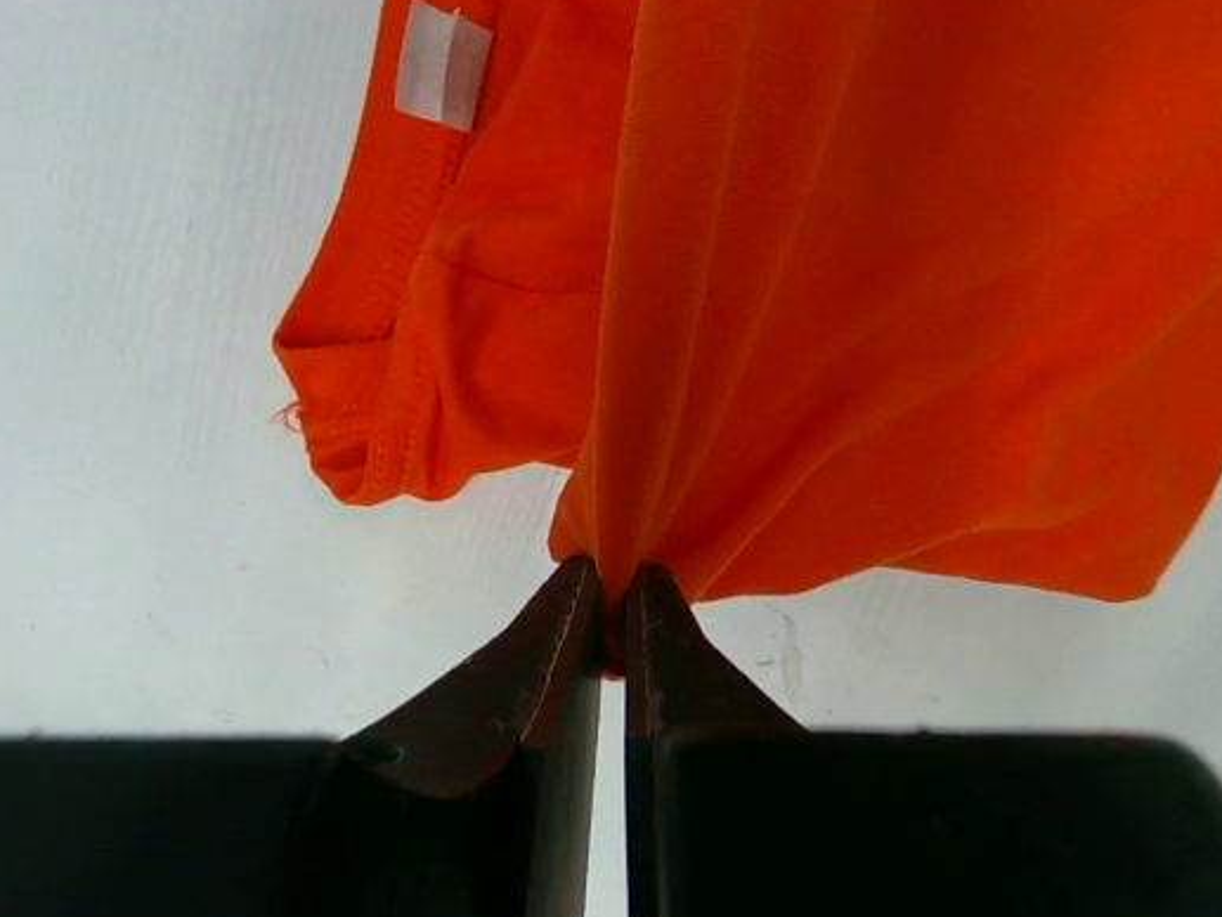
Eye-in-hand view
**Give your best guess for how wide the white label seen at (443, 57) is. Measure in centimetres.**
2.0 centimetres

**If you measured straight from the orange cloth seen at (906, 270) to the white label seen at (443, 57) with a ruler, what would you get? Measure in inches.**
4.8 inches

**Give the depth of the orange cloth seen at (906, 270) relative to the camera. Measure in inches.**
8.2 inches

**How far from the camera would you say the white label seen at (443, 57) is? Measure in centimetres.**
22.4 centimetres

